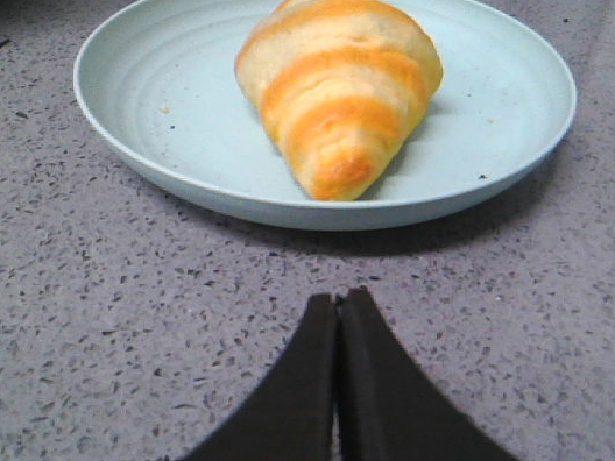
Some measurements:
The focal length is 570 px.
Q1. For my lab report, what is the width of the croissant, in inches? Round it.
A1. around 3 inches

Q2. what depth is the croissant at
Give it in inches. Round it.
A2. around 8 inches

